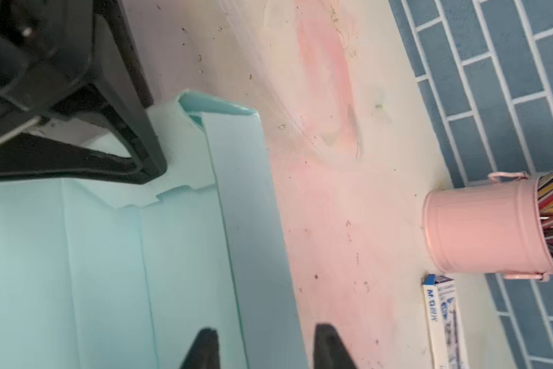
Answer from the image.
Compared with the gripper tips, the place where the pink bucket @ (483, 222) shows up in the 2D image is higher.
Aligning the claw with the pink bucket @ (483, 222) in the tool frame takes 9.3 inches to the right and 6.8 inches down.
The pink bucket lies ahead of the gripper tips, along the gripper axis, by 9.9 inches.
